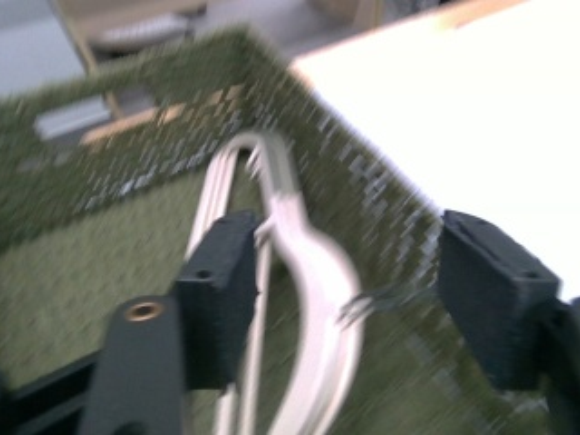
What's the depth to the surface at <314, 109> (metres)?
Estimated at 0.254m.
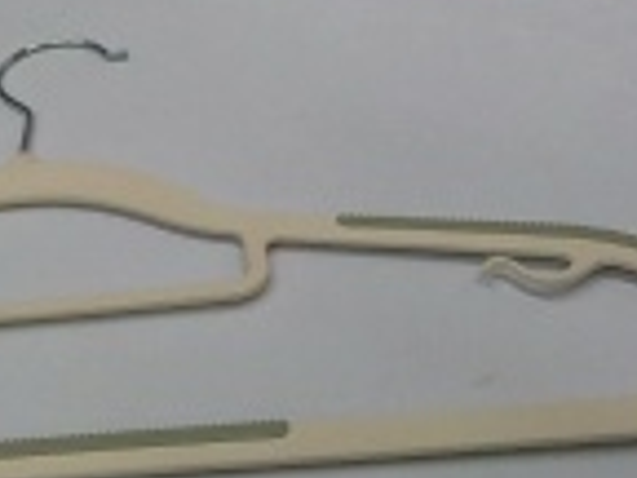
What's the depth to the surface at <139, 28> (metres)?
Estimated at 0.386m.
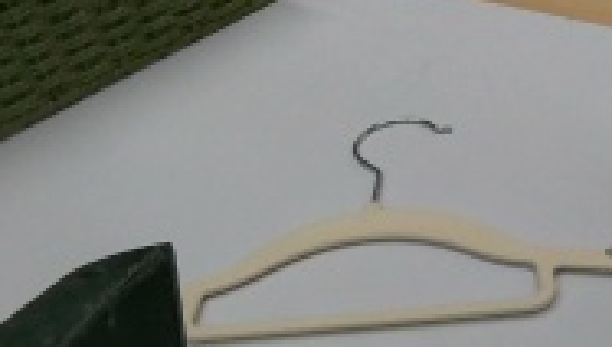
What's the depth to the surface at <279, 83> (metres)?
Estimated at 0.464m.
